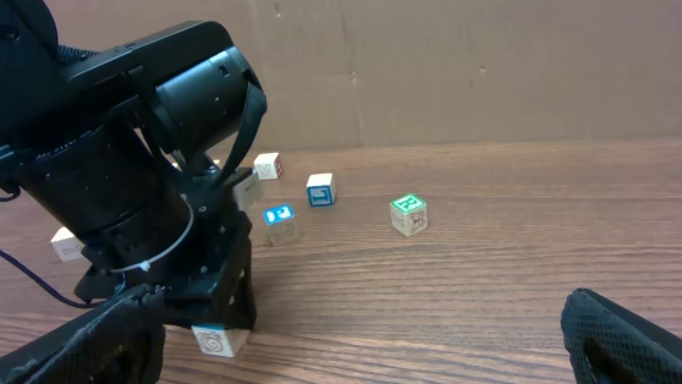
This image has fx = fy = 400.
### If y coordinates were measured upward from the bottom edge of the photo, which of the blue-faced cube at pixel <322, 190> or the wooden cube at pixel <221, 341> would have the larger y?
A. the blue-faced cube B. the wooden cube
A

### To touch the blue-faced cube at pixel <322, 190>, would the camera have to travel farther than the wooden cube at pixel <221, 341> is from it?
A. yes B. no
A

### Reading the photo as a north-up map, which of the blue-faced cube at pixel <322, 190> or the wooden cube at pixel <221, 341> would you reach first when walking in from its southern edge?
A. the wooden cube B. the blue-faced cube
A

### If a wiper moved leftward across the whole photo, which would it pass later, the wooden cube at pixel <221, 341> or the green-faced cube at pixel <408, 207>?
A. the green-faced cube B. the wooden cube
B

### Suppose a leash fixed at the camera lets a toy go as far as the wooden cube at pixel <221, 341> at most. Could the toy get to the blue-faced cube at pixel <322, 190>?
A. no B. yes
A

